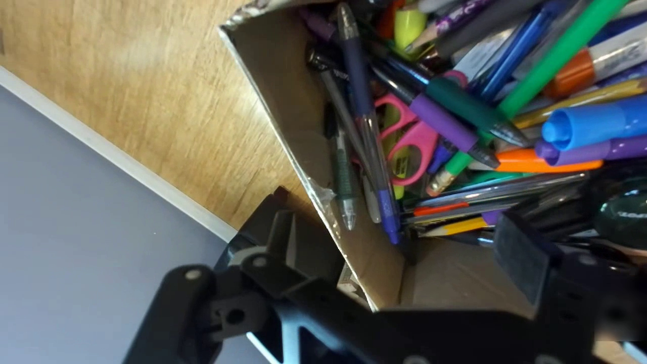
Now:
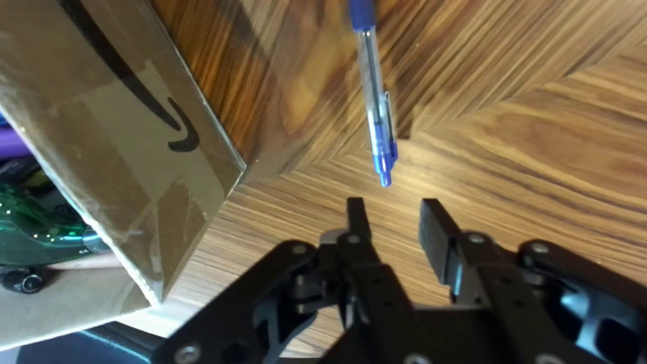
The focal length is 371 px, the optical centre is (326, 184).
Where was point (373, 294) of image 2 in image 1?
on the gripper
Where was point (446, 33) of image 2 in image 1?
out of view
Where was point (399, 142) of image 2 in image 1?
out of view
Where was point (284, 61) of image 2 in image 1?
out of view
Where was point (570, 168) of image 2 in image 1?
out of view
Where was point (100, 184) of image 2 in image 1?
out of view
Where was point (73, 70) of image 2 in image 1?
out of view
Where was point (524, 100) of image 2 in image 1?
out of view
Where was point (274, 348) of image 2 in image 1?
on the gripper
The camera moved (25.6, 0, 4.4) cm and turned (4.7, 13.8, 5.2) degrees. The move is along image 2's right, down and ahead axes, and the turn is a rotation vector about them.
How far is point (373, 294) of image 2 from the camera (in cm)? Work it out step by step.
Same point in image 1: it moves with the camera, so can't triangulate
Depth by eye ≈ 9.2 cm
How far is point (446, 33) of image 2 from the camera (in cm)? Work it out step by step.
Same point in image 1: out of view, so can't triangulate
Depth by eye ≈ 17.7 cm
